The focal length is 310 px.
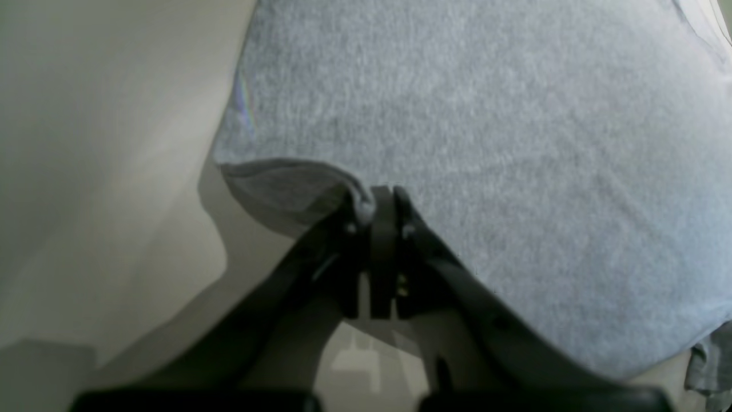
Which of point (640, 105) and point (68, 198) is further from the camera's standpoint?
point (640, 105)

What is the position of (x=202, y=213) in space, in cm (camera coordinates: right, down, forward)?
(-8.1, 0.2, 14.8)

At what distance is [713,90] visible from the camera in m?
0.36

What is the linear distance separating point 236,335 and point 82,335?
11.9 cm

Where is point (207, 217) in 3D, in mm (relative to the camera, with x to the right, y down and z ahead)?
(-79, 4, 148)

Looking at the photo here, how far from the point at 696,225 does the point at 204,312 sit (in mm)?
418

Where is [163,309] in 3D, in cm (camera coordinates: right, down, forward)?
(-9.3, 4.5, 13.7)

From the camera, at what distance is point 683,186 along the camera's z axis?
296 mm

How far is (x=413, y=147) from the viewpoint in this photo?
0.632ft

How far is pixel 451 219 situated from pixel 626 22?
11.82 inches

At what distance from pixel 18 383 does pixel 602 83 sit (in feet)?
1.37

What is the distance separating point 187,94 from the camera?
15.3 cm

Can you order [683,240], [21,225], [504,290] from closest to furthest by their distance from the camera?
[21,225] → [504,290] → [683,240]

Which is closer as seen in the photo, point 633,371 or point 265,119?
point 265,119

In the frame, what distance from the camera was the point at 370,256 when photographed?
97mm

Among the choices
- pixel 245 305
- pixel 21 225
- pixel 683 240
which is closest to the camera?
pixel 245 305

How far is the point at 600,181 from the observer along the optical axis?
0.25m

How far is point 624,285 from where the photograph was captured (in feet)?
0.79

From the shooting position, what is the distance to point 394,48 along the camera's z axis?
19.9 cm

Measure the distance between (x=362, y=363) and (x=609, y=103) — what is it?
297 mm

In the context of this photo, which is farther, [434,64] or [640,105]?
[640,105]

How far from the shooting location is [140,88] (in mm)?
147

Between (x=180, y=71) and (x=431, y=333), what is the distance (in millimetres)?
167
